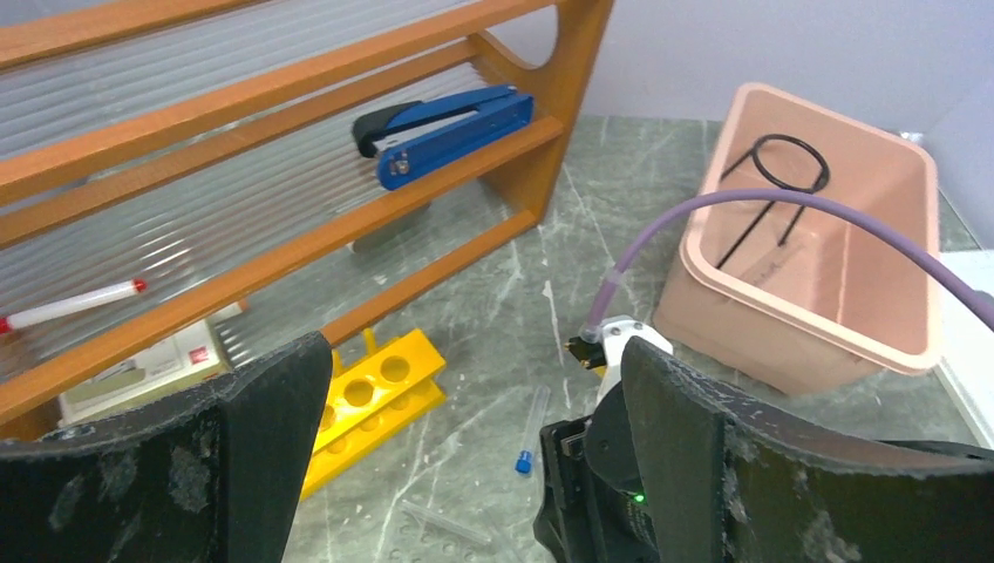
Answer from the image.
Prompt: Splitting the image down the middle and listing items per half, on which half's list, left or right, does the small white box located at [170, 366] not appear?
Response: Right.

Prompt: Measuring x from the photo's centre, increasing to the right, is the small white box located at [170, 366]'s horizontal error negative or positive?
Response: Negative.

